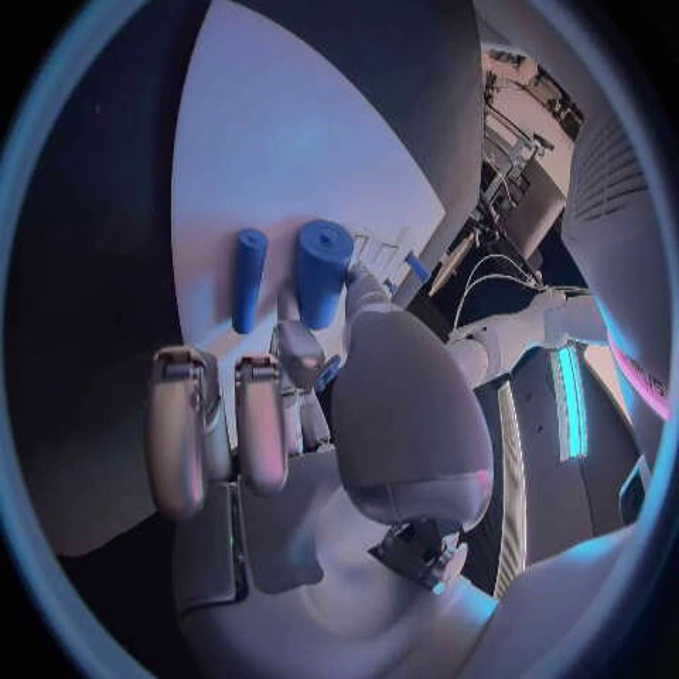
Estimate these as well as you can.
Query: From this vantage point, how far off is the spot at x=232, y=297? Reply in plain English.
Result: About 10 centimeters.
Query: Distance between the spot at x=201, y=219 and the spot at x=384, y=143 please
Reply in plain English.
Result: The distance is about 12 centimeters.
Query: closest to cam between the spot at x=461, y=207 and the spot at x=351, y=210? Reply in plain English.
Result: It's the spot at x=351, y=210.
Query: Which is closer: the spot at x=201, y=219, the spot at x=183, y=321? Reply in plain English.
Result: The closer one is the spot at x=201, y=219.
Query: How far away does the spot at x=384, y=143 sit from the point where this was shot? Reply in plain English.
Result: About 10 centimeters from the camera.
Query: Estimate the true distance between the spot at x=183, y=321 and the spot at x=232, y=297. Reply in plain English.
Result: Somewhere around 3 centimeters.
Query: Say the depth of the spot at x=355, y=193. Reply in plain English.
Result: It's about 12 centimeters away.
